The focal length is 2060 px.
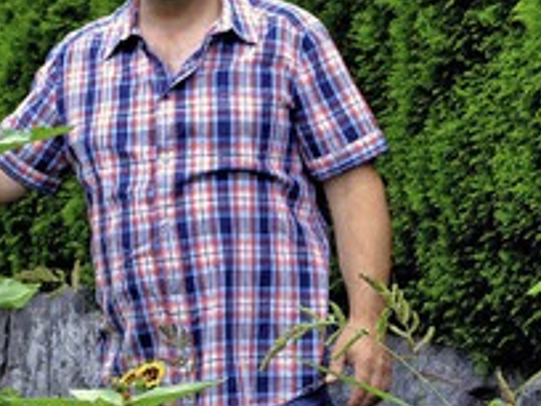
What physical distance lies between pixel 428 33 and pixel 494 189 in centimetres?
40

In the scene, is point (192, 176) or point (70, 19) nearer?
point (192, 176)

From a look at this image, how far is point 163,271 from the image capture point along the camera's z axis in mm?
3854

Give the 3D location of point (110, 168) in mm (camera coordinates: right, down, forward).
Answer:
(-303, -66, 3909)

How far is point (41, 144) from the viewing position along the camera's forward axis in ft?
13.7

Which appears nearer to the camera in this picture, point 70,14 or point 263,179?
point 263,179

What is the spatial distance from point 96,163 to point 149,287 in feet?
0.88

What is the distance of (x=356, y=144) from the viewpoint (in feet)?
12.8

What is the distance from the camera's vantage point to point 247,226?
12.6 feet

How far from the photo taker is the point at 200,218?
3826 millimetres

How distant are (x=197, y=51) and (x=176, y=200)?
278 millimetres

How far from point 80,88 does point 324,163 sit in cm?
49

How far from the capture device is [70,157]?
4.25 m

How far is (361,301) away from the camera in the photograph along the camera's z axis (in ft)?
12.9

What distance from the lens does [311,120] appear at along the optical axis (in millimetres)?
3910

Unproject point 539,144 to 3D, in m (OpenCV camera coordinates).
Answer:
(0.57, -0.12, 4.46)

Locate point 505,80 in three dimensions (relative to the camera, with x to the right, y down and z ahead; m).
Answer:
(0.50, -0.26, 4.52)

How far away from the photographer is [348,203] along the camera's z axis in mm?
3963

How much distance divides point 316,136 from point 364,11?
101 cm

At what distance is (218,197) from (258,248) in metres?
0.12
